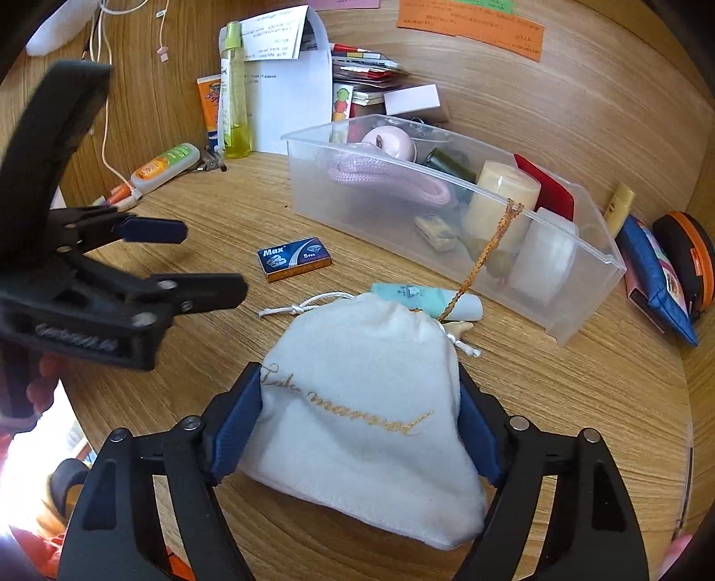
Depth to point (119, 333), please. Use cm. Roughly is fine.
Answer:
Around 7 cm.
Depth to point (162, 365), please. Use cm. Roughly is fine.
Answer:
Around 13 cm.
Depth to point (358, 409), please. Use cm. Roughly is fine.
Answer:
Around 9 cm.
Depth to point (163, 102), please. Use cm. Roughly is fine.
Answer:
Around 26 cm.
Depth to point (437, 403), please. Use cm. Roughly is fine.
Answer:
Around 9 cm.
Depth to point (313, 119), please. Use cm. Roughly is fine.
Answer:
Around 30 cm.
